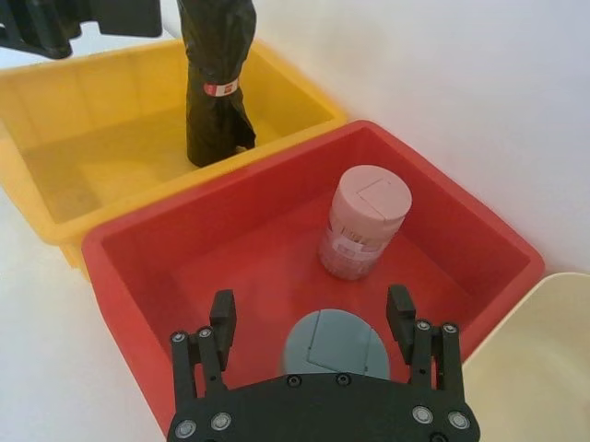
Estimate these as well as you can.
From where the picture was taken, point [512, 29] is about 8 inches away.
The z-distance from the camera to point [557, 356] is 10 inches.
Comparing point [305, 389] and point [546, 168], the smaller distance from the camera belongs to point [305, 389].
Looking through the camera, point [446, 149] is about 11 inches away.
